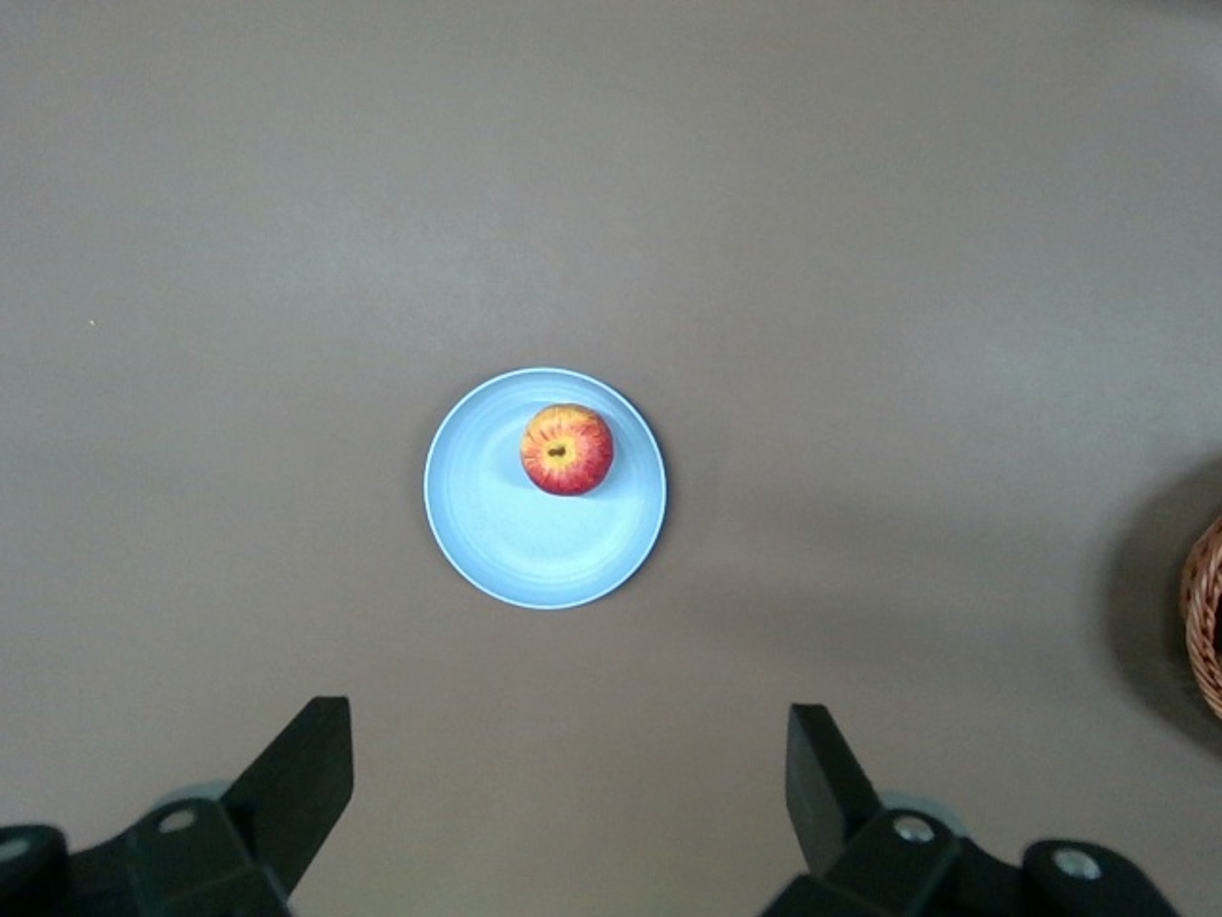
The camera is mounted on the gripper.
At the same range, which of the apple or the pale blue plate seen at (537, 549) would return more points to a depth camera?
the pale blue plate
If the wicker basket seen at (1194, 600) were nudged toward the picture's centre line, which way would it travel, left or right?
left
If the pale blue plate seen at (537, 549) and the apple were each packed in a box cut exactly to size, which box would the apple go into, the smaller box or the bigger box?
the smaller box
